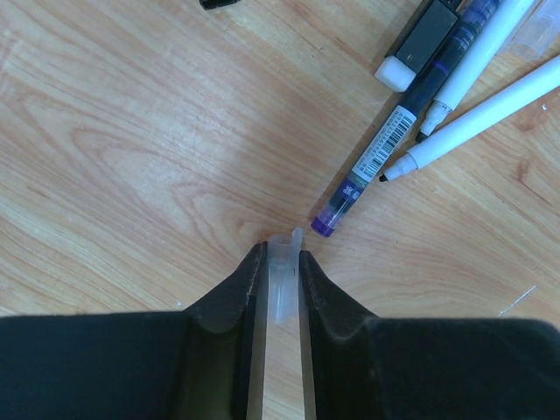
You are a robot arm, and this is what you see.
From where the camera stands, is the surface at (347, 38) or the surface at (10, 289) closer? Answer: surface at (347, 38)
